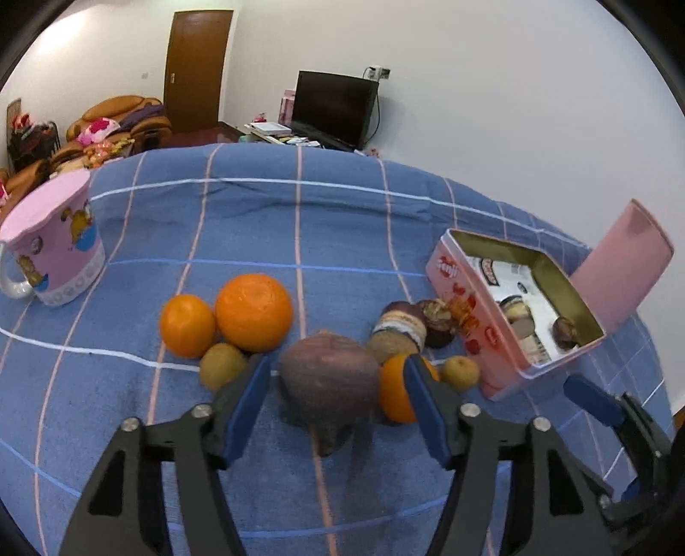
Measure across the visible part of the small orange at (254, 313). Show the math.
Physical size ≈ 4.4 cm
Edges: (215, 313), (293, 313)
Apparent size = 293 - 215 = 78 px
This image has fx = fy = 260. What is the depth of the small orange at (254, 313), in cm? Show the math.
Distance from the camera = focal length * physical size / apparent size = 260 * 4.4 / 78 = 14.7 cm
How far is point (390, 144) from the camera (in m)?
1.332
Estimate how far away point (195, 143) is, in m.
2.624
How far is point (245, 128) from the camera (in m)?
2.679
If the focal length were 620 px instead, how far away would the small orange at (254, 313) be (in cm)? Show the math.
Distance from the camera = focal length * physical size / apparent size = 620 * 4.4 / 78 = 35.0 cm
